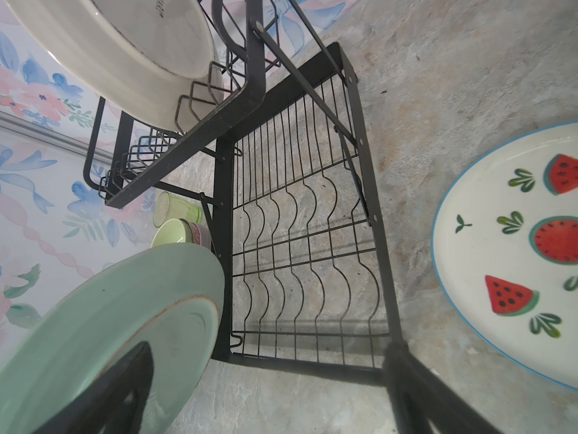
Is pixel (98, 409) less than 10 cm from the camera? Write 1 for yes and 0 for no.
1
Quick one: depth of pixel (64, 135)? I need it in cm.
Approx. 66.7 cm
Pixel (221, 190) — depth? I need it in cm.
Approx. 46.7 cm
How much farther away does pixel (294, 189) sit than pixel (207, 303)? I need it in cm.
Approx. 20.6 cm
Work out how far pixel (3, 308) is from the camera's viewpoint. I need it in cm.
Approx. 50.1 cm
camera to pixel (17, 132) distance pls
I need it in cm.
Approx. 59.6 cm
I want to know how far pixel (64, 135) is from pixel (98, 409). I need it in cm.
Approx. 91.0 cm
